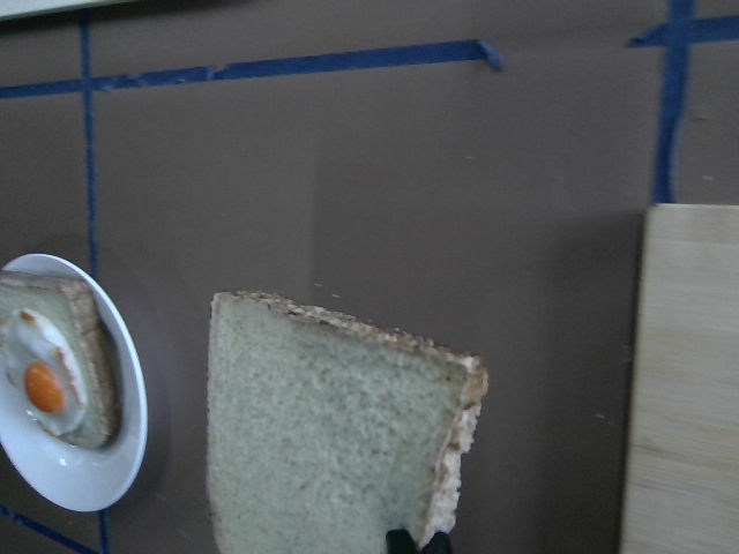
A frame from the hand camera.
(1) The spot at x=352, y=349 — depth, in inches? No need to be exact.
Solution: Roughly 6 inches.
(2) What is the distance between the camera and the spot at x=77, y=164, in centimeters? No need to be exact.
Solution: That's 42 centimeters.
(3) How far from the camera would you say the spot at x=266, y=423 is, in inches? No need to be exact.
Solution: Roughly 6 inches.
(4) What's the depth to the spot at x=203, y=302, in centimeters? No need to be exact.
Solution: It's 38 centimeters away.
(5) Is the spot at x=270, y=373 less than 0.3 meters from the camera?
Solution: Yes.
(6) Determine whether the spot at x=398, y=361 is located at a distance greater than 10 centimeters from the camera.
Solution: Yes.
